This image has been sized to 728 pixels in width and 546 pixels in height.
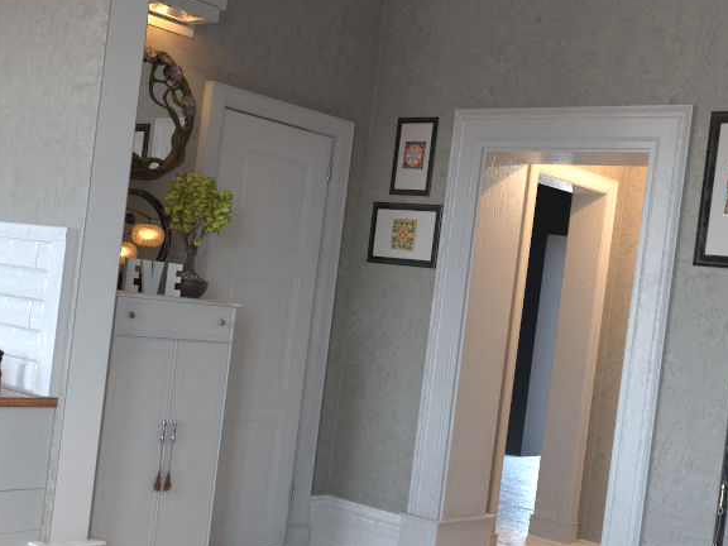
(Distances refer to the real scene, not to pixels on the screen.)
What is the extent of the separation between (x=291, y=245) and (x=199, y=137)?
78 cm

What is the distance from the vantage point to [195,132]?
17.6 ft

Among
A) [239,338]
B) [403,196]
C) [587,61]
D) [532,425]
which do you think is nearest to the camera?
[587,61]

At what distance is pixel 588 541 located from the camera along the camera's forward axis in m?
7.01

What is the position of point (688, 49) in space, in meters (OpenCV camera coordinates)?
(1.44, -0.99, 4.92)

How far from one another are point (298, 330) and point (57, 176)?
67.2 inches

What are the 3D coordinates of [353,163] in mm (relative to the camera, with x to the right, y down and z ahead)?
(-54, -590, 6135)

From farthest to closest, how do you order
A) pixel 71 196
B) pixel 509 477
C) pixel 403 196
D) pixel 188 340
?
pixel 509 477, pixel 403 196, pixel 188 340, pixel 71 196

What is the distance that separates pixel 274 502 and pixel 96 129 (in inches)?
91.1

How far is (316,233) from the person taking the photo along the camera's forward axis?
595 centimetres

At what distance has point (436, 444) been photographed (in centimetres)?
565

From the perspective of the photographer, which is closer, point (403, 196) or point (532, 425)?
point (403, 196)

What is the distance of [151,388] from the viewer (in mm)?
4781

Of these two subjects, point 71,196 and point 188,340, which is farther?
point 188,340

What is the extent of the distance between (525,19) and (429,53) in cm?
62

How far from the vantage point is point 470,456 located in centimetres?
575

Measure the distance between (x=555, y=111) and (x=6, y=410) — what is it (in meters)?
2.79

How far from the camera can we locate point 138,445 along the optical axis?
4753mm

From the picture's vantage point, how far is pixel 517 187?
5866mm

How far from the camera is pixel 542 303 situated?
11.0 m

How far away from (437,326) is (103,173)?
1960mm

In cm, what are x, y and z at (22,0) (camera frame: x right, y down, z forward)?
(-142, -114, 491)

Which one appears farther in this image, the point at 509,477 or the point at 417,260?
the point at 509,477
